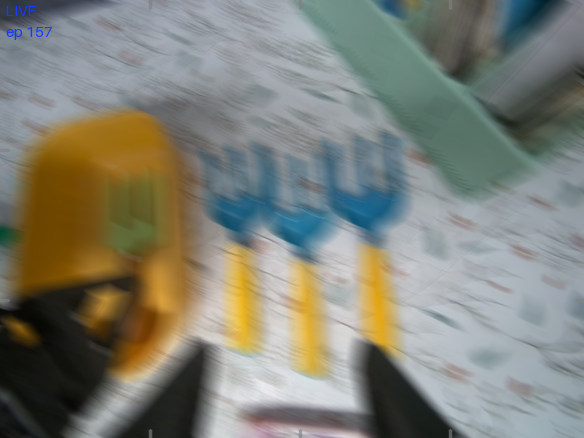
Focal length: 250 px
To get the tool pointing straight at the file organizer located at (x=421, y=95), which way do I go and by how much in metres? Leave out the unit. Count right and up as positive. [0.129, 0.078]
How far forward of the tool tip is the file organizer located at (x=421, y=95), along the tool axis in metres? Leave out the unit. 0.204
